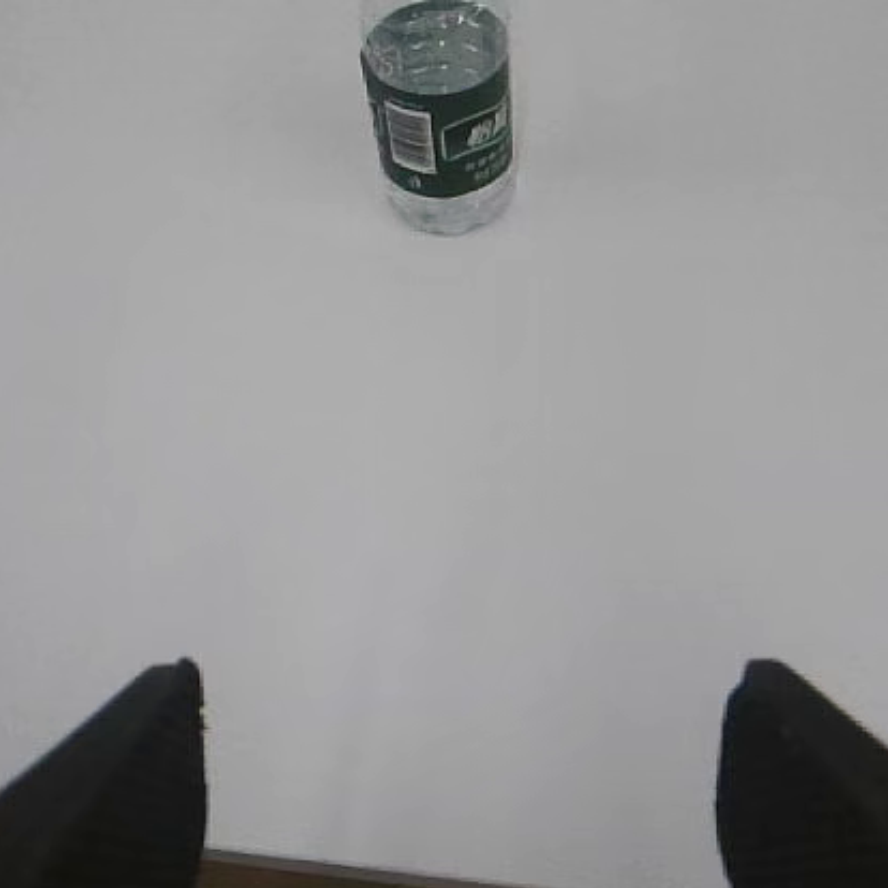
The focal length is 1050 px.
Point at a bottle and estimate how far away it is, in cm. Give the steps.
Pixel: (434, 54)
Opposite edges: (374, 119), (511, 113)
Apparent size = sqrt((511 - 374)**2 + (119 - 113)**2) = 137 px
True size ~ 5.8 cm
Distance = focal length * true size / apparent size = 1050 * 5.8 / 137 = 44.5 cm
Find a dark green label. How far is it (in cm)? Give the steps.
Pixel: (445, 140)
Opposite edges: (374, 125), (509, 125)
Apparent size = 509 - 374 = 135 px
True size ~ 5.7 cm
Distance = focal length * true size / apparent size = 1050 * 5.7 / 135 = 44.3 cm
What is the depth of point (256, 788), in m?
0.344
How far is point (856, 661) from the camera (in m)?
0.362
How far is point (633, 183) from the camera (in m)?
0.498
